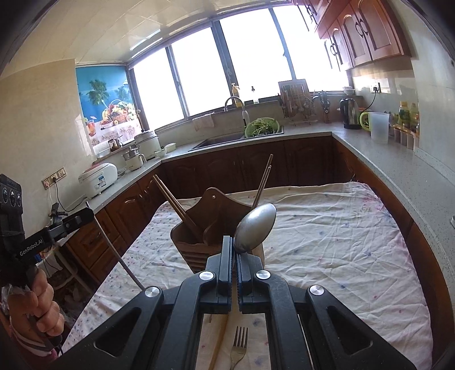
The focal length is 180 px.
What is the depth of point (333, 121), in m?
1.271
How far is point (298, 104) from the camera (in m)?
1.283
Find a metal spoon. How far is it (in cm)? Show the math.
Pixel: (255, 226)
Edge pixels: (234, 248), (275, 207)
Apparent span = √((275 − 234)² + (248 − 207)²) = 58 px
Real span ≈ 3.6 cm
Depth = focal length × real span / apparent span = 180 × 3.6 / 58 = 11.2 cm
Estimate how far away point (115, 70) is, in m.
1.488
